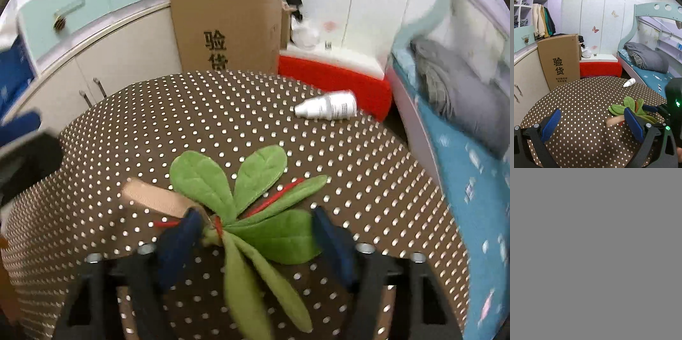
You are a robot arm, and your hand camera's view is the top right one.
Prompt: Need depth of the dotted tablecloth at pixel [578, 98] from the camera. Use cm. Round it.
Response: 23 cm.

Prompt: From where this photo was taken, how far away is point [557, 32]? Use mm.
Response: 1033 mm or so.

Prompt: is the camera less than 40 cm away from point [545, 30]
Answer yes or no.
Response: No

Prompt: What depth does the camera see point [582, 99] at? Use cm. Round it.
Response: Roughly 23 cm from the viewpoint.

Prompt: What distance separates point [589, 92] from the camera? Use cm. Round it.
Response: Its depth is about 26 cm.

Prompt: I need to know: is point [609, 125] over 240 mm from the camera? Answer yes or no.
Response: No

